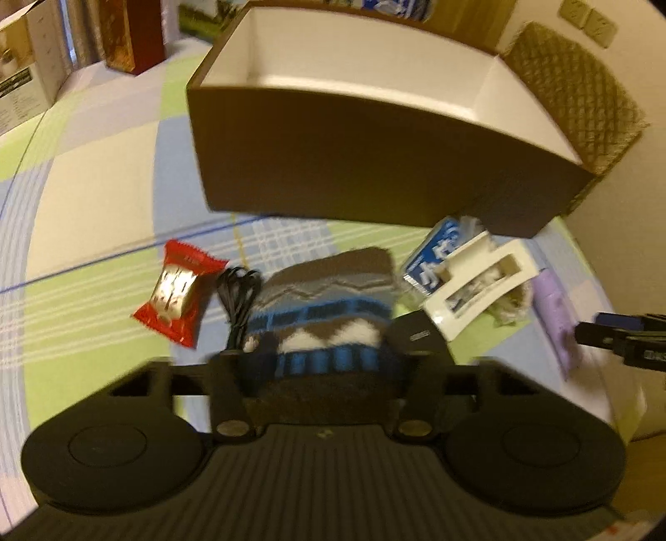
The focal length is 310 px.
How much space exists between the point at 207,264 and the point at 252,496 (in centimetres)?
18.1

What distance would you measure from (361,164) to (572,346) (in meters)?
0.261

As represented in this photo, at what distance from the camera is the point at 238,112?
0.151 m

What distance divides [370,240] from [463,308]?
101 millimetres

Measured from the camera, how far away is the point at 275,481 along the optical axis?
0.147 ft

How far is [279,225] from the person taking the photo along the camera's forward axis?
0.252 metres

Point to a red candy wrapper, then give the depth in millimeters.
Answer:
[177,299], 184 millimeters

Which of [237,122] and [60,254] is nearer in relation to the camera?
[237,122]

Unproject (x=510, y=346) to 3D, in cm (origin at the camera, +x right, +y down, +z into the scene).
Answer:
(15.6, 6.9, 22.1)

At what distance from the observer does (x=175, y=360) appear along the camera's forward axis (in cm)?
18.7

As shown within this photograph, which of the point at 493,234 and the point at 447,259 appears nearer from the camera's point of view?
the point at 447,259

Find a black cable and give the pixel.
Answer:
(238, 299)

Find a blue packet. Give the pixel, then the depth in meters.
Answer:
(432, 253), 0.222 meters

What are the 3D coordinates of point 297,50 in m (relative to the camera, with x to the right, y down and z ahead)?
(-0.035, -0.269, 0.323)

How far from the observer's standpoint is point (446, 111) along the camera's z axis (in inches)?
14.95

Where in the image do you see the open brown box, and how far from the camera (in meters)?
(374, 166), 0.204 meters

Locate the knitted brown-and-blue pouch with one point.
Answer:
(328, 299)

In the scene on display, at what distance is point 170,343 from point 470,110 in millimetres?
475

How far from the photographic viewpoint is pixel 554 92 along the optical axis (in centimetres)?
51.9

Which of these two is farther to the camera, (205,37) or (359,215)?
(205,37)

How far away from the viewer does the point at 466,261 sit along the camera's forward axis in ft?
0.623

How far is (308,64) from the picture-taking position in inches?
13.53
